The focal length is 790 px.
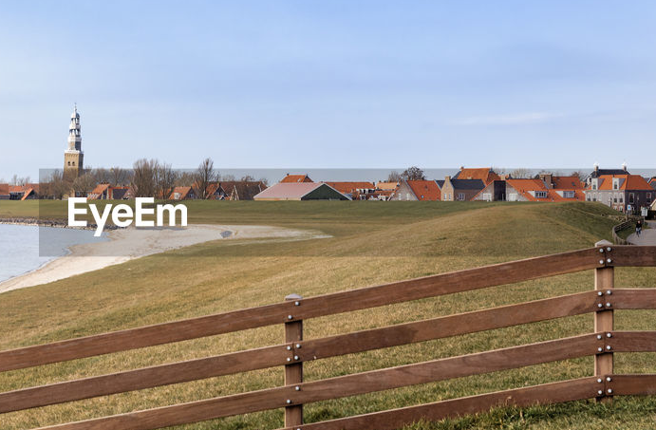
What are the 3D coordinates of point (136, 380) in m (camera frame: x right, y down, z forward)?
(-1.75, 1.51, 7.06)

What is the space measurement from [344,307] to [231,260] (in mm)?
36279

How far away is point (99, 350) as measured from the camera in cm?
698

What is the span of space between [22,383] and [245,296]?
10.00m

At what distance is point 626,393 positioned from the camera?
8.10m

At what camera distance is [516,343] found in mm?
12867

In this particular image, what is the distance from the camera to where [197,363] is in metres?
7.15

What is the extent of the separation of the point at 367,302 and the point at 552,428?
1956 millimetres

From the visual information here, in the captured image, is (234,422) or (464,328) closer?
(464,328)

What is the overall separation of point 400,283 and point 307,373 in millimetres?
4873

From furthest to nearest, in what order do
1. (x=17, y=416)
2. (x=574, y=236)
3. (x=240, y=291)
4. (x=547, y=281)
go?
(x=574, y=236)
(x=240, y=291)
(x=547, y=281)
(x=17, y=416)

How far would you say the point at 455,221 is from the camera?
40.8 meters

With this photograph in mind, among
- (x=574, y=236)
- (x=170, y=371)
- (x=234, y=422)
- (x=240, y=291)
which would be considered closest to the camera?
(x=170, y=371)

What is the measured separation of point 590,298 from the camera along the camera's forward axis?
774 cm

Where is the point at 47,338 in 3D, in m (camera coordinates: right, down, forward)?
(-8.32, 3.70, 22.74)

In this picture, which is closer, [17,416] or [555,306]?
[555,306]

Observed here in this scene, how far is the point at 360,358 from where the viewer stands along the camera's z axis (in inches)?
501

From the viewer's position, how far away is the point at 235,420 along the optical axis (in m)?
9.34

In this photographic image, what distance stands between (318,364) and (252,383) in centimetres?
113

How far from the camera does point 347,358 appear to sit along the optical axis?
41.9 ft

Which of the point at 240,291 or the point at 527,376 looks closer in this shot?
the point at 527,376

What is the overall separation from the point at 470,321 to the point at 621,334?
4.68ft

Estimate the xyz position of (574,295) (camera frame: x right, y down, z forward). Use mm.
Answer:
(2288, 762, 7833)
